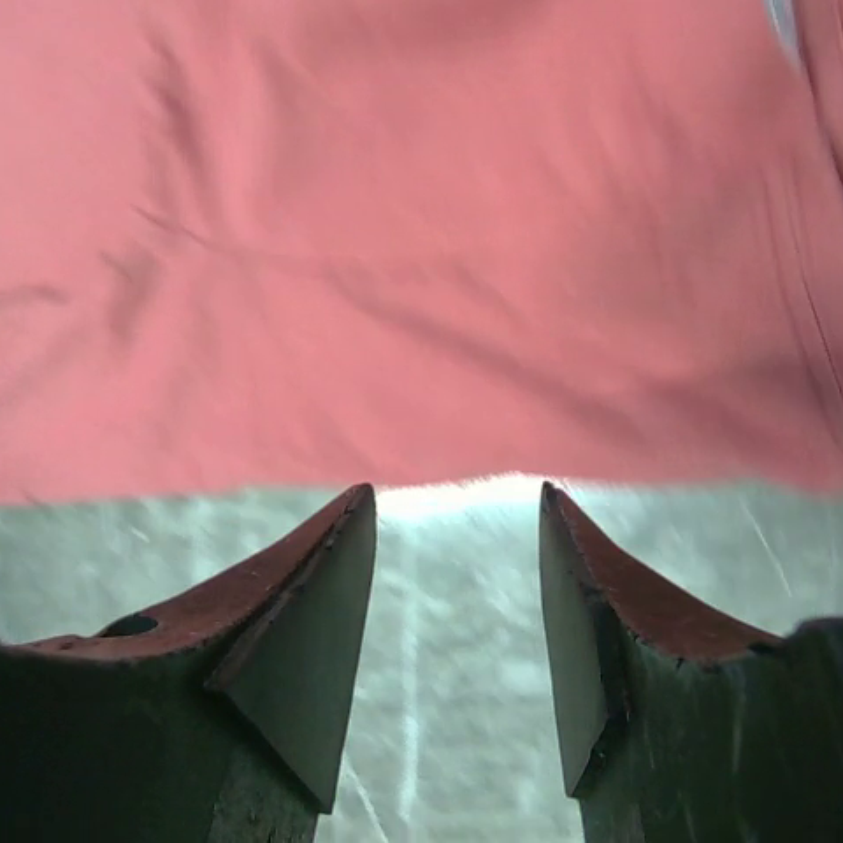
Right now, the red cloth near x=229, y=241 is 0.153 meters from the gripper tips.
